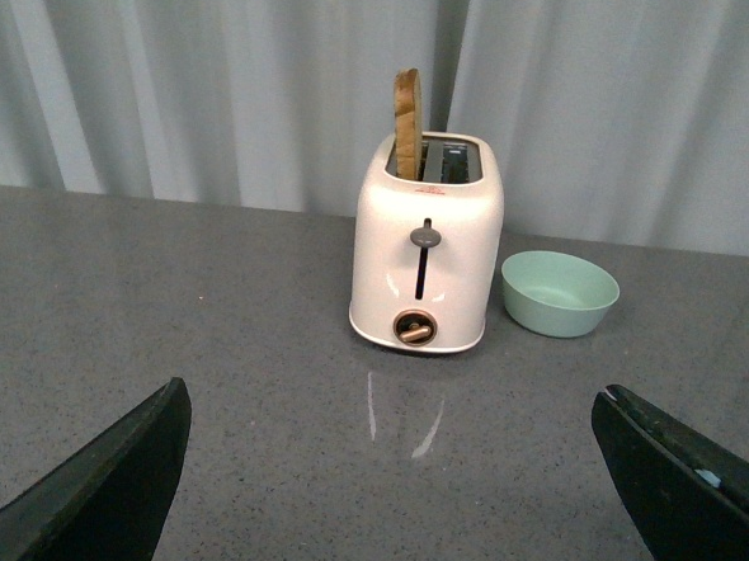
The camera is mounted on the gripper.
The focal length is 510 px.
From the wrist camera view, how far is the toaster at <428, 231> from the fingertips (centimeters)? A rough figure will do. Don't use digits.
thirty centimetres

